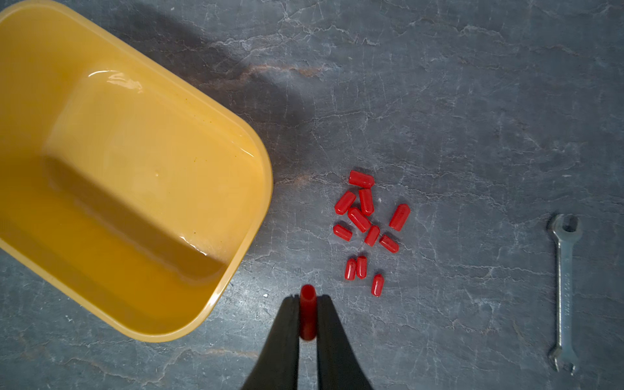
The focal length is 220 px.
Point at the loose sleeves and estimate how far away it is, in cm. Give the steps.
Pixel: (359, 220)
Opposite edges: (350, 209), (368, 229)
Size in the image = sqrt((368 - 350)^2 + (229 - 209)^2) = 27 px
True size: about 2.5 cm
Depth = focal length * true size / size in the image = 220 * 2.5 / 27 = 20.4 cm
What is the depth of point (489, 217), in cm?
20.8
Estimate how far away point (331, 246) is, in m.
0.21
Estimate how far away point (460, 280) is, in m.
0.21
